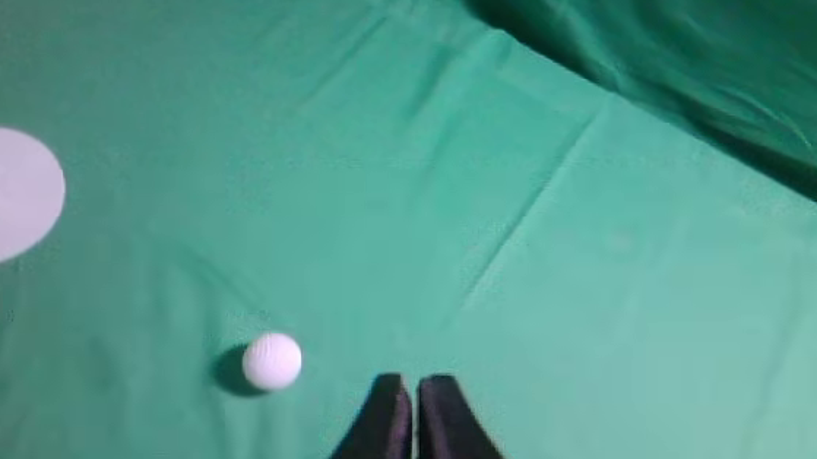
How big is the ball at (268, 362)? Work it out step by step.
Real size ≈ 4.0 cm
Edges: (243, 362), (301, 362)
Size in the image = 301 − 243 = 58 px
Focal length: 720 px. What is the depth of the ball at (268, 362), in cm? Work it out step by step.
Depth = focal length × real size / size in the image = 720 × 4.0 / 58 = 49.7 cm
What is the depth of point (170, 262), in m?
0.57
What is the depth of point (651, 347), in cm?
56.2
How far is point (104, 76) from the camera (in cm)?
65.8
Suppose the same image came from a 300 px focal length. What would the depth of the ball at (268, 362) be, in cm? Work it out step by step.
Depth = focal length × real size / size in the image = 300 × 4.0 / 58 = 20.7 cm
